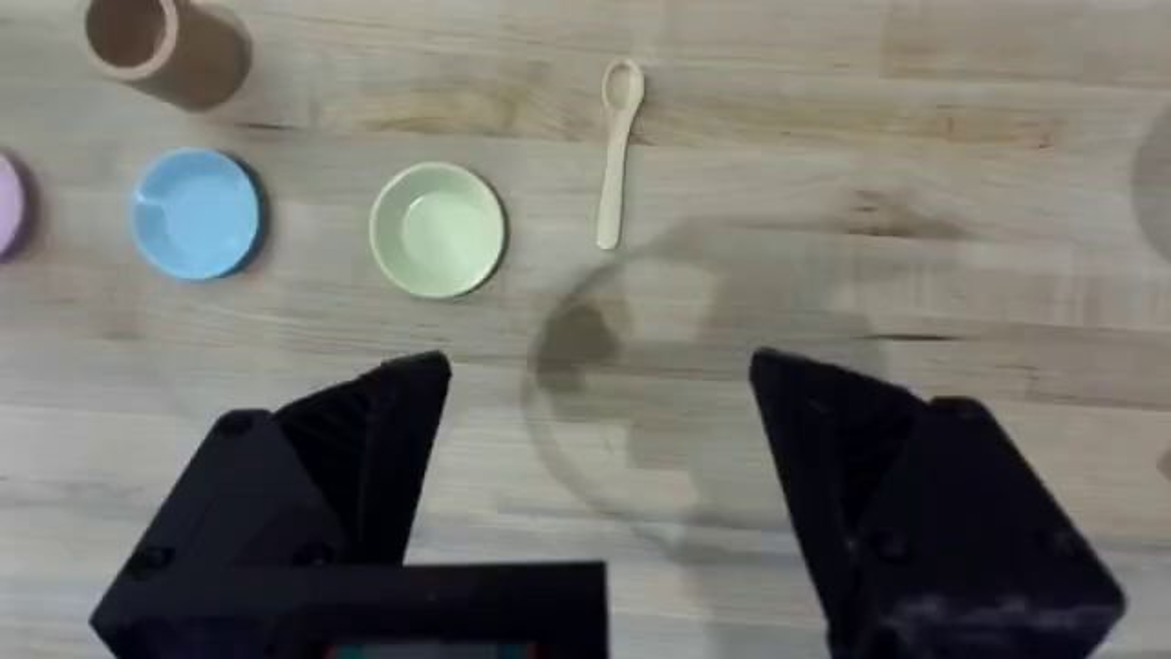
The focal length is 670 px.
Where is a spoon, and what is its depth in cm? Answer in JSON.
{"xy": [615, 151], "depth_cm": 39.1}
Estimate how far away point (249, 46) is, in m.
0.403
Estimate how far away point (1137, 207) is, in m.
0.380
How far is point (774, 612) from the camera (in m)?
0.401
